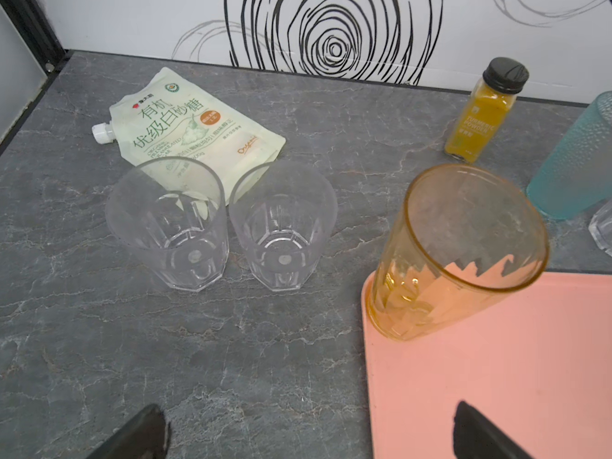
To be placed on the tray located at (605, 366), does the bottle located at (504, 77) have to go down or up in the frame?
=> down
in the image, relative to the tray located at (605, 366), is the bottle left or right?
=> left
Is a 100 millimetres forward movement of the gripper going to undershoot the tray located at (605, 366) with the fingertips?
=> yes
